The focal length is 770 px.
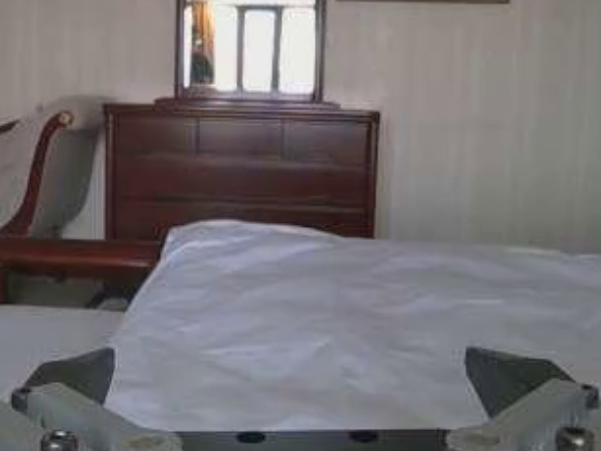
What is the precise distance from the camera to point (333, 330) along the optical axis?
3.429 feet

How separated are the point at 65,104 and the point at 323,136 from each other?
1.05 m

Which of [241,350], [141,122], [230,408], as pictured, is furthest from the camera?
[141,122]

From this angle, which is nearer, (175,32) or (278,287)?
(278,287)

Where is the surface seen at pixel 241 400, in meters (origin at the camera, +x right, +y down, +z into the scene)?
(-0.063, 0.184, 0.819)

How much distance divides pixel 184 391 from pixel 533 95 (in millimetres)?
3152

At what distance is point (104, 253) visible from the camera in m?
1.76

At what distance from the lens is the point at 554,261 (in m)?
1.64

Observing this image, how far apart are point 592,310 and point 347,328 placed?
16.98 inches

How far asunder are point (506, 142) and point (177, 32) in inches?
64.09

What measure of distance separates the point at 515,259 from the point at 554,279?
0.14 metres

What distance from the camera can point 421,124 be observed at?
3665 mm

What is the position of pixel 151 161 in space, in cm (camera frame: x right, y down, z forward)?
(-63.0, -27.1, 322.4)

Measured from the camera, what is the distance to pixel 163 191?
324.1 cm

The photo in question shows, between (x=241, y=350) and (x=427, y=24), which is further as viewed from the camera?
(x=427, y=24)

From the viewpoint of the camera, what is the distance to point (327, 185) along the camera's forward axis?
3.24 meters

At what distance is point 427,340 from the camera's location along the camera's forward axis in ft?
3.46

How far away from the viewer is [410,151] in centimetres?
368.6

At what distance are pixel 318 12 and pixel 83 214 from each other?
1.47m

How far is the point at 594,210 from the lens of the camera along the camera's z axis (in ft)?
12.23

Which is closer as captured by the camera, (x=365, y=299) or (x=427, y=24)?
(x=365, y=299)

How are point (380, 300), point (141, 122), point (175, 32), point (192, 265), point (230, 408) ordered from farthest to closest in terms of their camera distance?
point (175, 32) → point (141, 122) → point (192, 265) → point (380, 300) → point (230, 408)

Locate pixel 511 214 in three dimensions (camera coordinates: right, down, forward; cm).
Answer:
(99.9, -5.5, 373.4)
